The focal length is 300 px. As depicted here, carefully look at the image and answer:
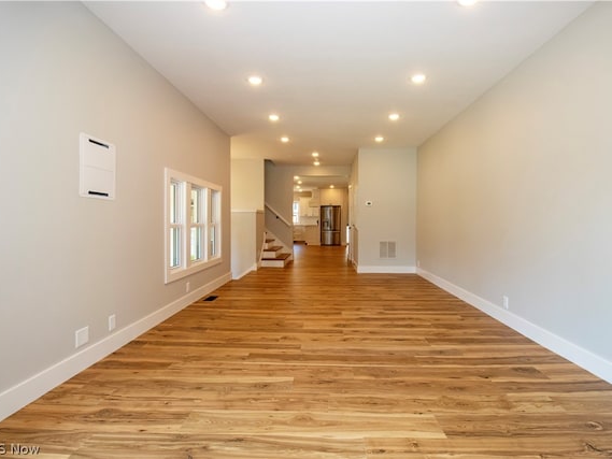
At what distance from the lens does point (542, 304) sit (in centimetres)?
263

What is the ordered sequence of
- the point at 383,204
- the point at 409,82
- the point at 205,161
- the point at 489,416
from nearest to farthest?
1. the point at 489,416
2. the point at 409,82
3. the point at 205,161
4. the point at 383,204

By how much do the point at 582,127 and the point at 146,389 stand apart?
11.9ft

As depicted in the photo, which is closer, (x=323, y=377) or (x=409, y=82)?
(x=323, y=377)

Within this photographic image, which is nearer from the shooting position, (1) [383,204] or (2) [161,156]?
(2) [161,156]

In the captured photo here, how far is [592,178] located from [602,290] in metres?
0.80

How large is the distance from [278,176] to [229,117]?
450 cm

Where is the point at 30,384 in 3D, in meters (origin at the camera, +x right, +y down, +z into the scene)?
(-1.64, 0.93, 1.91)

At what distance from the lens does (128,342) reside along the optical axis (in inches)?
111

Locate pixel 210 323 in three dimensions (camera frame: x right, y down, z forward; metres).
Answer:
(-1.04, 1.03, 3.40)

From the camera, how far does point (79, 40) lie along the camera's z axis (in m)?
2.25

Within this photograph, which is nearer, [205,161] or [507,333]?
[507,333]

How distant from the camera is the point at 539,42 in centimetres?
256

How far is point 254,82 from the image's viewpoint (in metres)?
3.42

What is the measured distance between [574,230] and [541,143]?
0.86 meters

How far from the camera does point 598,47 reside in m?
2.08

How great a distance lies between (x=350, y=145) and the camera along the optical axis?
6.34 meters

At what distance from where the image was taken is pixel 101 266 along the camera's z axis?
2.50 m

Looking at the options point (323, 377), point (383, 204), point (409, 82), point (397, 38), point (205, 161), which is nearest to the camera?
point (323, 377)

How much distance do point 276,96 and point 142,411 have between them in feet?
11.2

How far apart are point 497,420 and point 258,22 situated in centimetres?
315

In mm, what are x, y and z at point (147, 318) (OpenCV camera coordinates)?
(-1585, 900, 3150)

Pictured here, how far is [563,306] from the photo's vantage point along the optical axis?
7.88 feet
